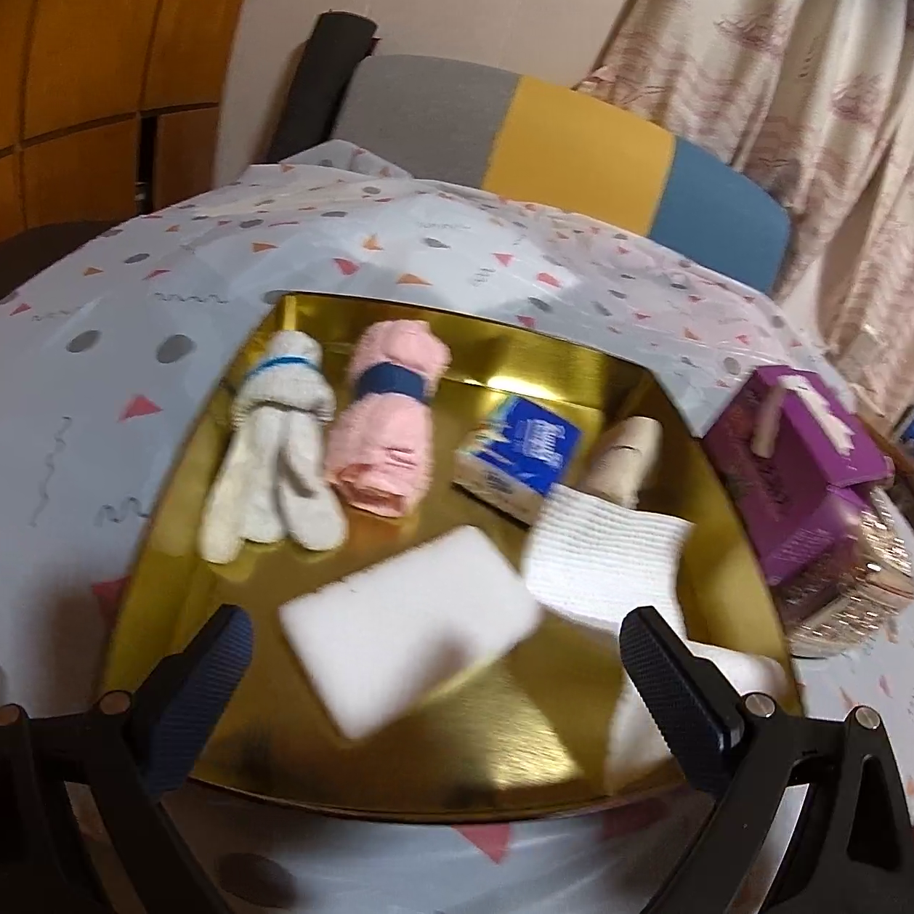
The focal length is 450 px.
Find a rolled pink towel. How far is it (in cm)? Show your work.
Pixel: (389, 421)
Edge pixels: (344, 409), (432, 424)
Size in pixels = √((432 − 344)² + (424 − 409)²) = 89 px
Actual size ≈ 4.4 cm
Distance = focal length × actual size ÷ size in pixels = 450 × 4.4 ÷ 89 = 22.2 cm
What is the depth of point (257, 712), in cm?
14.4
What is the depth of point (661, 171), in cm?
73.4
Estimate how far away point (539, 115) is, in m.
0.717
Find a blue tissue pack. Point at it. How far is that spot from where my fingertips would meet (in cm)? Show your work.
Where the fingertips would meet: pixel (434, 593), depth ≈ 13.1 cm
Blue tissue pack: pixel (516, 453), depth ≈ 22.7 cm
Ahead = object depth − fingertip depth = 22.7 − 13.1 = 9.6 cm
Right of the fingertips ≈ 4.2 cm
Down from the fingertips ≈ -4.7 cm
Straight-line distance = √(ahead² + right² + down²) = √(9.6² + 4.2² + (-4.7)²) = 11.5 cm
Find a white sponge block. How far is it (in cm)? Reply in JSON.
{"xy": [411, 642], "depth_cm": 16.0}
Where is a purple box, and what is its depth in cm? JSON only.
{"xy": [796, 471], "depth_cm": 17.5}
